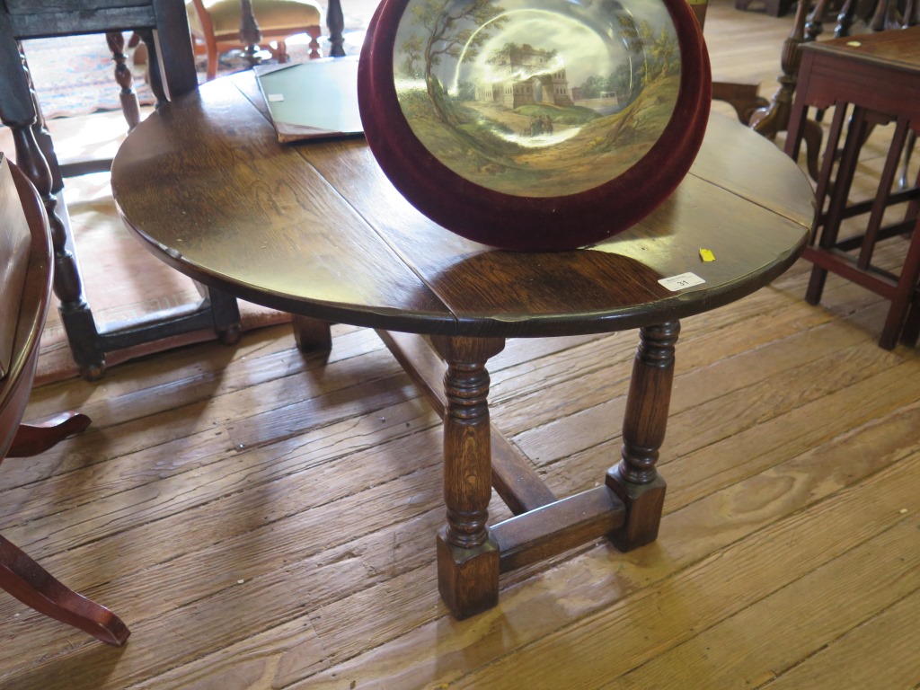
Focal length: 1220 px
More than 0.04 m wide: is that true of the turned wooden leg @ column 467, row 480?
Yes
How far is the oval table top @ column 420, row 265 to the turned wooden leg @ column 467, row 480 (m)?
0.3
